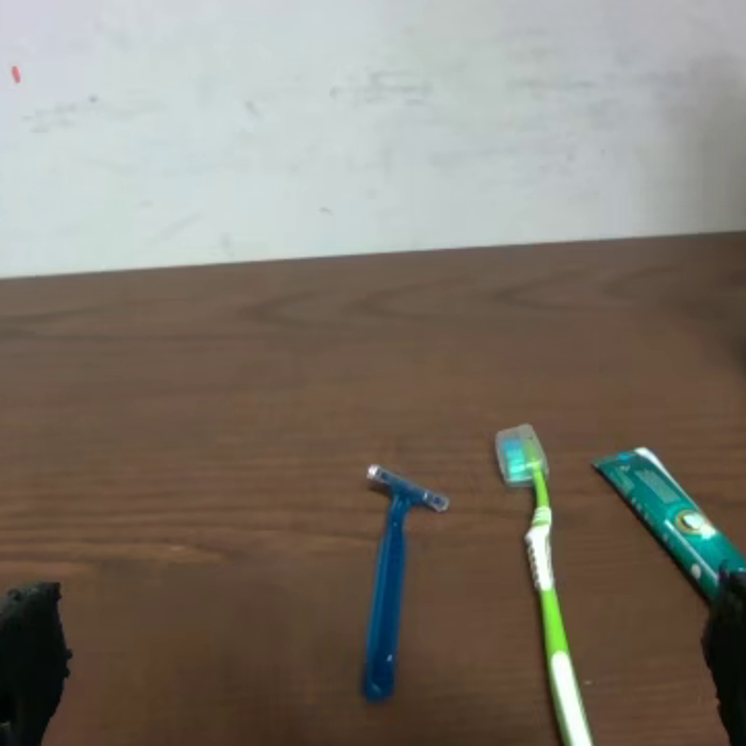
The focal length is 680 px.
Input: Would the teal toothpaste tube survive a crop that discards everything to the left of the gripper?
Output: Yes.
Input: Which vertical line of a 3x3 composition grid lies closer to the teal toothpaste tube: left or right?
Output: Right.
